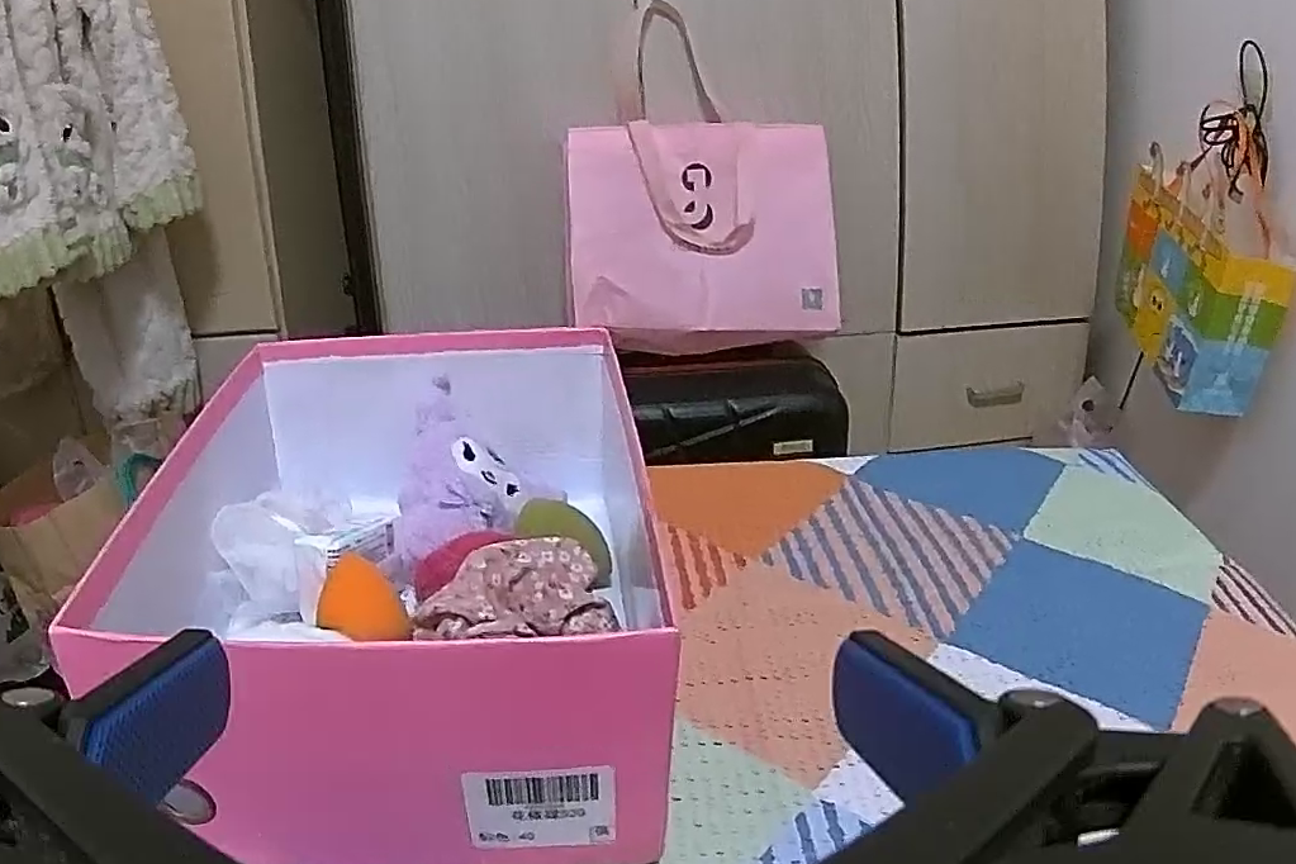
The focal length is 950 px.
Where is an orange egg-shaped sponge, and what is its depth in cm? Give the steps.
Pixel: (360, 601)
Opposite edges: (322, 584), (409, 619)
Apparent size = √((409 − 322)² + (619 − 584)²) = 94 px
Physical size ≈ 3.9 cm
Depth = focal length × physical size ÷ apparent size = 950 × 3.9 ÷ 94 = 39.4 cm
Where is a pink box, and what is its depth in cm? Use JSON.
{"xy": [385, 740], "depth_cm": 27.9}
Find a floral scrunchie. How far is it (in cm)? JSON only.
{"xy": [518, 594], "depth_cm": 38.1}
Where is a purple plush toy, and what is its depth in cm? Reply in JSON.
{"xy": [455, 473], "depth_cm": 49.4}
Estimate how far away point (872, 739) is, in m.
0.119
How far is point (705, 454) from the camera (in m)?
1.030
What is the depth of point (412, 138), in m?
1.112
